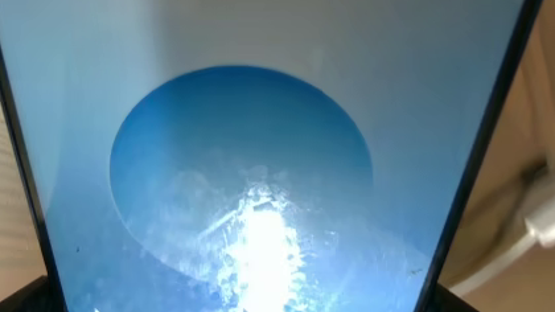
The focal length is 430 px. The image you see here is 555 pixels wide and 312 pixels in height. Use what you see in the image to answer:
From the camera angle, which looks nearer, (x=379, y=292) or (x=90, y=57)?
(x=90, y=57)

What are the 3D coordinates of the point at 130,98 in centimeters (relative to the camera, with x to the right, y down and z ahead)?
(-2.1, -0.8, 6.1)

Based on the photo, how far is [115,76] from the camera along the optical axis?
2.32 inches

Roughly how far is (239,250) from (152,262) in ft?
0.053

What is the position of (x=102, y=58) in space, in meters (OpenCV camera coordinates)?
(-0.024, -0.014, 0.058)

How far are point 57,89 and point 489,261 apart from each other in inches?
23.94

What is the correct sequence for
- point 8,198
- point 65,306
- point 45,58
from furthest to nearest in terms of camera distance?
point 8,198
point 65,306
point 45,58

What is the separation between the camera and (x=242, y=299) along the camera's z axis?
82 mm

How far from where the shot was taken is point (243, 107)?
0.205 ft

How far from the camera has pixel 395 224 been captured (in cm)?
7.4

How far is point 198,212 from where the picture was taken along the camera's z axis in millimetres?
71

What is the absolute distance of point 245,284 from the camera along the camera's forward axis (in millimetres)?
81

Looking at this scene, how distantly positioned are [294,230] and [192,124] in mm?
26

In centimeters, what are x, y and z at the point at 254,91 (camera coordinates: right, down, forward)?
(-0.3, -0.9, 6.2)

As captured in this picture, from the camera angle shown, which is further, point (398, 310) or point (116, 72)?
point (398, 310)

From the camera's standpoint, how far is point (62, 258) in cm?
7.5

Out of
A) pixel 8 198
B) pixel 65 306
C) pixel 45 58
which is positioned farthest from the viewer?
pixel 8 198

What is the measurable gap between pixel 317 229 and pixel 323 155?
0.014 m

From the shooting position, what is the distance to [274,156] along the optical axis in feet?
0.219

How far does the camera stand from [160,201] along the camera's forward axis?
7.0 cm

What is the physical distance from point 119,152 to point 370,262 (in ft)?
0.155

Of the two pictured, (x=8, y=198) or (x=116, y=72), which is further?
(x=8, y=198)
